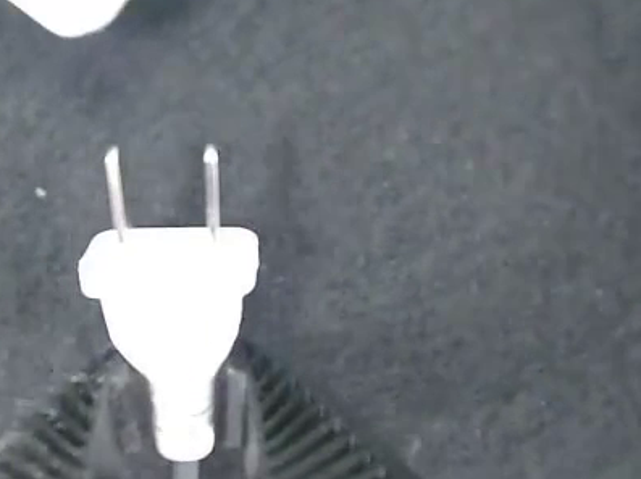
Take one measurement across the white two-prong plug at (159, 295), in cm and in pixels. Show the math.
Real size: about 2.6 cm
Opposite edges: (80, 276), (241, 315)
Size in the image = sqrt((241 - 80)^2 + (315 - 276)^2) = 166 px
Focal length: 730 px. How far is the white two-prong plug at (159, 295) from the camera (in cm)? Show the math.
Distance from the camera = focal length * real size / size in the image = 730 * 2.6 / 166 = 11.4 cm
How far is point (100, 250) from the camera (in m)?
0.111
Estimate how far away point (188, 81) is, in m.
0.114
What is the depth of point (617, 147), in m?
0.119
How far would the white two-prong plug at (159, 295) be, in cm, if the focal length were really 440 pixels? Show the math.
Distance from the camera = focal length * real size / size in the image = 440 * 2.6 / 166 = 6.9 cm
